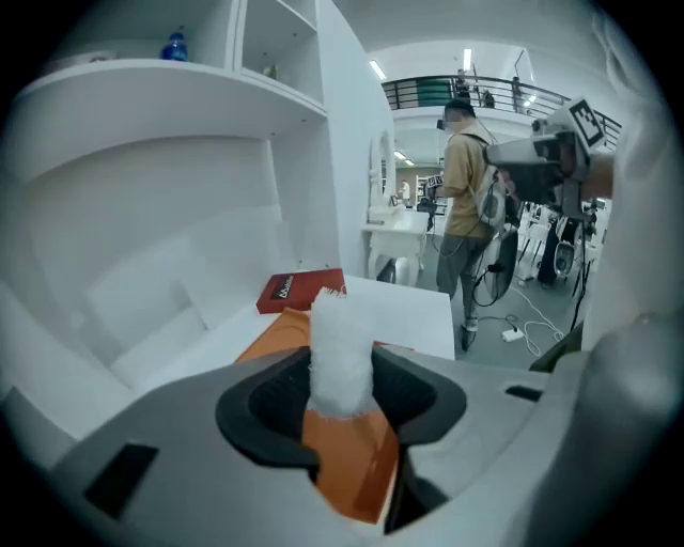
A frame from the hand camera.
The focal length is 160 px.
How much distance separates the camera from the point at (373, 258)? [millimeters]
It's roughly 1298 mm from the lens.
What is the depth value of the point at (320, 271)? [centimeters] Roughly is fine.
About 54 cm.
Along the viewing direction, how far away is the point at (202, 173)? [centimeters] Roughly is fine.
About 31 cm.
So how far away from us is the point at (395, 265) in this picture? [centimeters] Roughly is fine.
Roughly 210 cm from the viewpoint.
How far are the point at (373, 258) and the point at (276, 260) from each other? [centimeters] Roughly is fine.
Somewhere around 89 cm.
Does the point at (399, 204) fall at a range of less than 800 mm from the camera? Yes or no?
no
